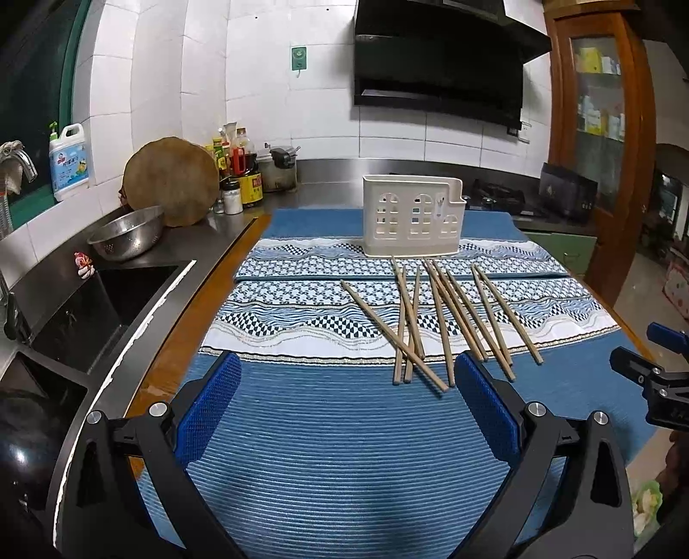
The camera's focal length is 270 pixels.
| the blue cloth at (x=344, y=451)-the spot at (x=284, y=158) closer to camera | blue cloth at (x=344, y=451) |
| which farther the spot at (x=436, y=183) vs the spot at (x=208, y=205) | spot at (x=208, y=205) |
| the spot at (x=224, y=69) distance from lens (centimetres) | 88.2 |
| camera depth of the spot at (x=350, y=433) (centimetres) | 20.8 |
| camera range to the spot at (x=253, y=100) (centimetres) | 100.8 |
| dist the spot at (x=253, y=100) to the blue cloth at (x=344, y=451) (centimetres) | 136.4 |
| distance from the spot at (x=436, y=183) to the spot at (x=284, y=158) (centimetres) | 66.1 |
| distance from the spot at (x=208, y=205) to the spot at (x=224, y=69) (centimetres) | 81.7 |
